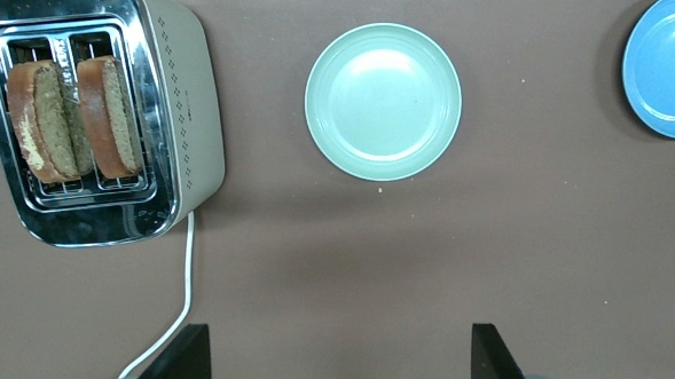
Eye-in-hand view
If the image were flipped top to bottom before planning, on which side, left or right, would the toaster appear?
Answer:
Left.
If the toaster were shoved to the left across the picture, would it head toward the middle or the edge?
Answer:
The edge.
